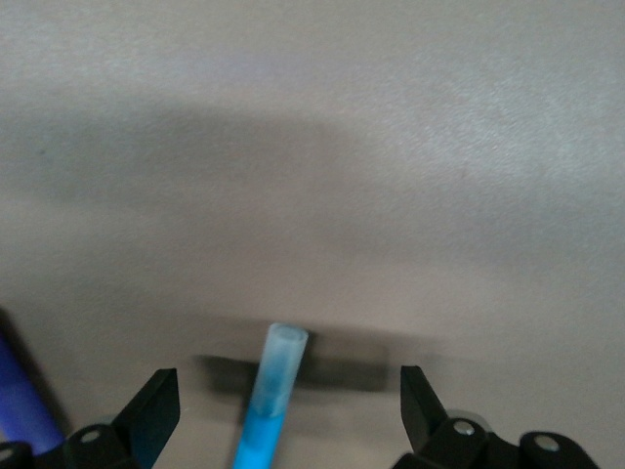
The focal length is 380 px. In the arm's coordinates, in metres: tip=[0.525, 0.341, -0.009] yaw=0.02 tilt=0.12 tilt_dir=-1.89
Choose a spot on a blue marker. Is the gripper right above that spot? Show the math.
Blue marker: pixel (285, 342)
Spot straight below the gripper: (289, 373)
Gap right in the picture ≈ -0.001 m
Gap up in the picture ≈ 0.019 m
Picture right, in the arm's axes = (cos(yaw), sin(yaw)) = (cos(0.02), sin(0.02)) = (1.000, 0.020)
Picture up, in the arm's axes = (-sin(yaw), cos(yaw)) = (-0.020, 1.000)
Move = gap right × picture right + gap up × picture up = -0.001 × (1.000, 0.020) + 0.019 × (-0.020, 1.000) = (-0.001, 0.019) m
New position = tip + move = (0.525, 0.341) + (-0.001, 0.019) = (0.524, 0.360) m
Distance to move = √((-0.001)² + 0.019²) = 0.019 m
Lined up (within 0.02 m)? 0.019 < 0.02, so yes
